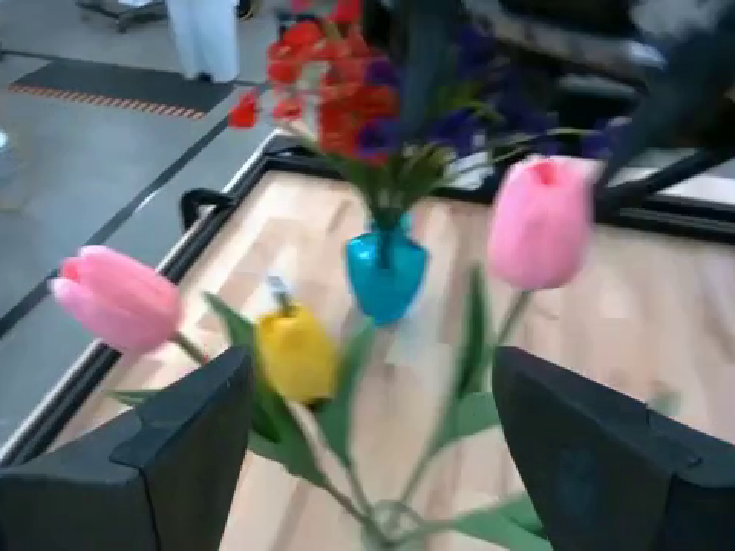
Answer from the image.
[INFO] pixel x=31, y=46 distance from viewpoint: 359.8 cm
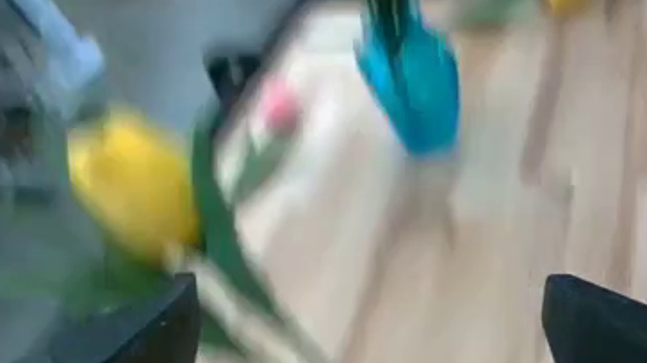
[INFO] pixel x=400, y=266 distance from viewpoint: 44.0 cm
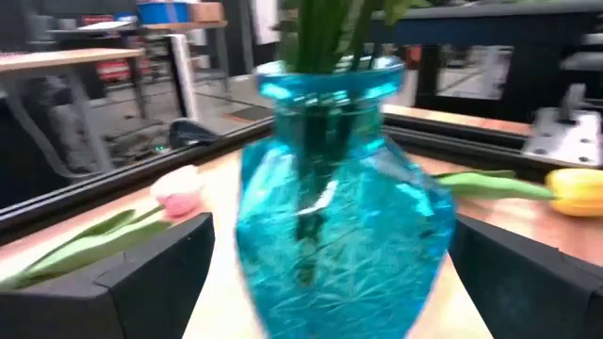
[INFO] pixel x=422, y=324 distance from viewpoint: 15.3 cm
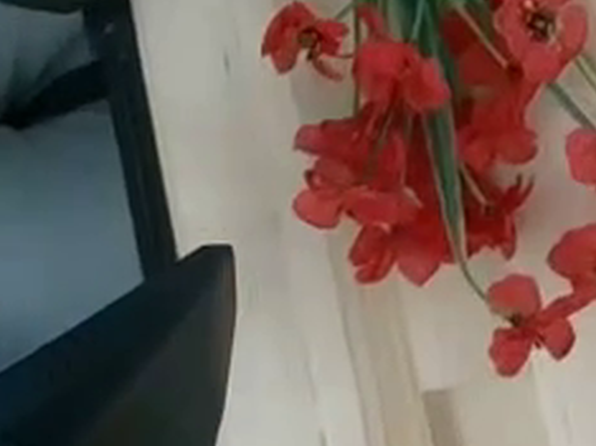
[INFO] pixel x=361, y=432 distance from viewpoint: 32.6 cm
